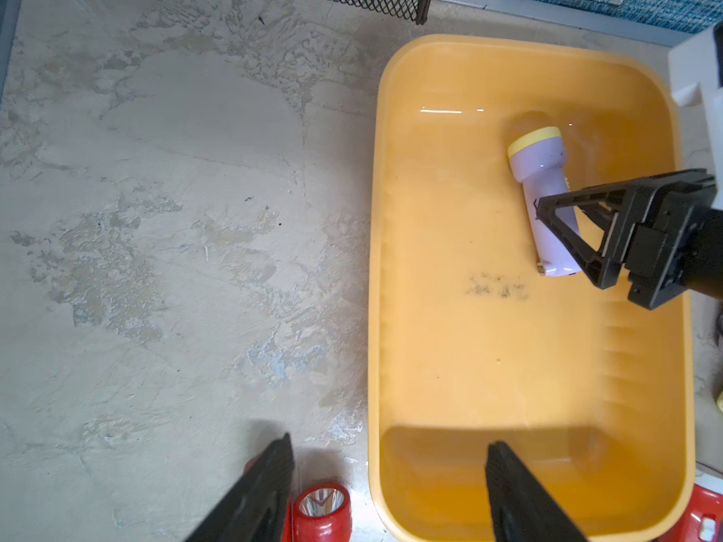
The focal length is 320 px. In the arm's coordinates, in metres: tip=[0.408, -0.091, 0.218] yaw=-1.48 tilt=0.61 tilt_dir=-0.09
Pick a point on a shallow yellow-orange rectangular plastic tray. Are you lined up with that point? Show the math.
Shallow yellow-orange rectangular plastic tray: at (376, 298)
Spot straight below the gripper: (371, 384)
Offset right in the image: about 0.003 m
Offset up in the image: about 0.055 m
Image right, in the arm's axes = (cos(yaw), sin(yaw)) = (cos(-1.48), sin(-1.48)) = (0.091, -0.996)
Image up, in the arm's axes = (-sin(yaw), cos(yaw)) = (0.996, 0.091)
Move = offset right * image right + offset up * image up = 0.003 * (0.091, -0.996) + 0.055 * (0.996, 0.091) = (0.055, 0.002) m
Target = tip + move = (0.408, -0.091) + (0.055, 0.002) = (0.463, -0.089) m
Distance to move = sqrt(0.055^2 + 0.002^2) = 0.055 m
Lined up (within 0.02 m)? 0.055 >= 0.02, so no
